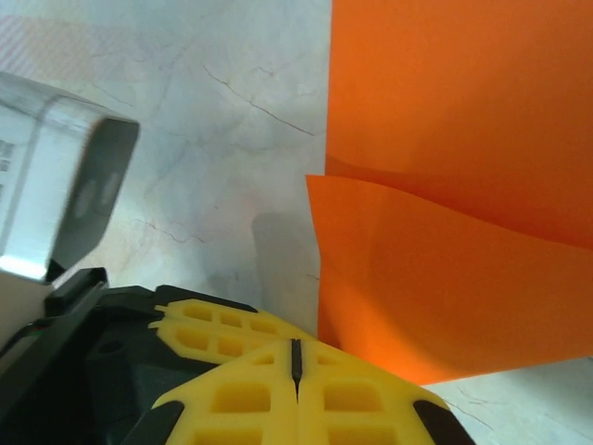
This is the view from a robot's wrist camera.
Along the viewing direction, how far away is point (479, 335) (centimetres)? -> 9.0 centimetres from the camera.
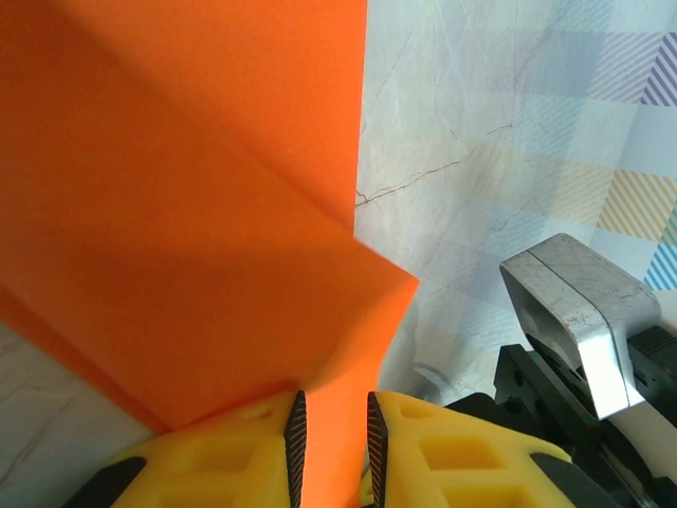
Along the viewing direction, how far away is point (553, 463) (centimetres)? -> 6.1 centimetres from the camera.
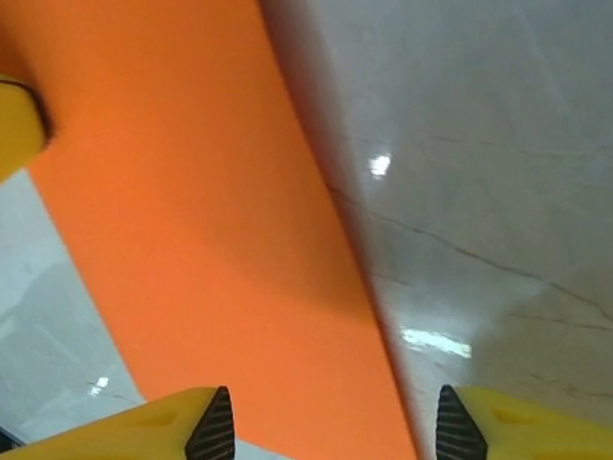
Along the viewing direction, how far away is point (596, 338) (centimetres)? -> 7.7 centimetres from the camera.
